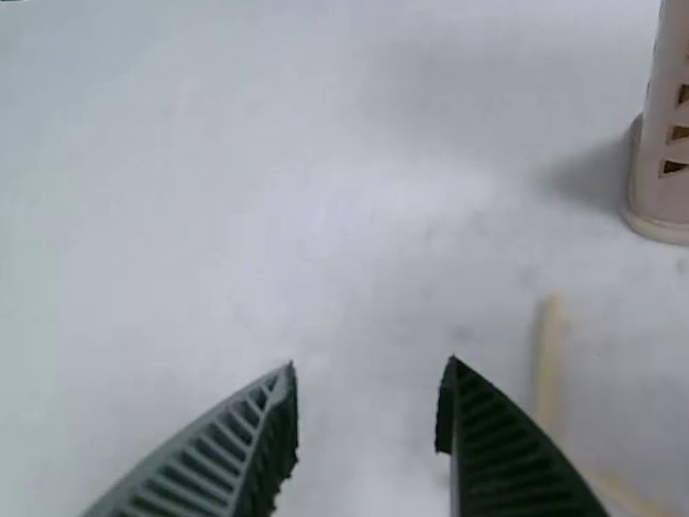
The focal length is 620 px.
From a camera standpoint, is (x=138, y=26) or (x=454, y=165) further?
(x=138, y=26)

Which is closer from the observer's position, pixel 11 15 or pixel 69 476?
pixel 69 476

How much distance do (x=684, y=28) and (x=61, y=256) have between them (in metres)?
0.268

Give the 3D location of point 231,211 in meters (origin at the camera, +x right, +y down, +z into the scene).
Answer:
(-0.052, -0.022, 0.287)

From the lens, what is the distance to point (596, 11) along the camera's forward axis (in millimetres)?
310

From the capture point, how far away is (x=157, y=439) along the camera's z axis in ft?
0.735

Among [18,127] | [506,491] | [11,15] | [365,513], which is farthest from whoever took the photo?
[11,15]

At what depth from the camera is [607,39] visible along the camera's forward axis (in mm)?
296

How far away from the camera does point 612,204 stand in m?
0.239

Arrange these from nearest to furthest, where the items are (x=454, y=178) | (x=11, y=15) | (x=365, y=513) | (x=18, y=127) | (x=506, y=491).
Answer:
1. (x=506, y=491)
2. (x=365, y=513)
3. (x=454, y=178)
4. (x=18, y=127)
5. (x=11, y=15)

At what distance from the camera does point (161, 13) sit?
42.4 centimetres

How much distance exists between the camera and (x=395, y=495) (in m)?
0.192

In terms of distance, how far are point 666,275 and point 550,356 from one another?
0.050 meters

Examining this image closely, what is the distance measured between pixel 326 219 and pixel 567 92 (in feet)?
0.400

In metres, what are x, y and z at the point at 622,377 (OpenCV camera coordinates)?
(0.087, 0.037, 0.197)

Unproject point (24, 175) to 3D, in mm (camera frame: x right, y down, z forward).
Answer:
(-179, -47, 345)

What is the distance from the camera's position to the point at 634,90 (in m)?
0.272

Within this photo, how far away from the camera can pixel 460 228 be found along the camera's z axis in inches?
9.81

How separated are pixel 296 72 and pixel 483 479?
0.287 meters

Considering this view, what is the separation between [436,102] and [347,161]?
53 mm

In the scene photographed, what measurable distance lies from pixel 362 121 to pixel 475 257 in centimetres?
10.2

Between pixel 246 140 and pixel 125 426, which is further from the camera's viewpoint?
pixel 246 140

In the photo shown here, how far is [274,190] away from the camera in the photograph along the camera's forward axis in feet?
0.949
